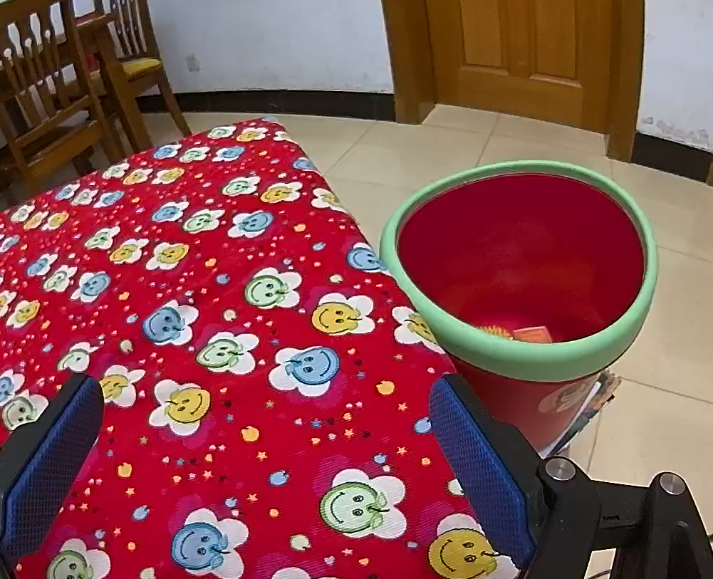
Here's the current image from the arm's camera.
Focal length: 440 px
Camera-wise, point 528,52 or point 490,101, which is closer? Answer: Closer: point 528,52
Checking: how far is point 443,274 from my camera right now? Answer in m. Answer: Somewhere near 0.49 m.
Pick the farther one: point 551,174 or point 2,402. Answer: Looks like point 551,174.
What's the range from the camera to point 268,111? Answer in m. Answer: I'd estimate 2.01 m.
Quick check: how far is point 2,402 from point 528,52? Answer in m. Answer: ~1.89 m
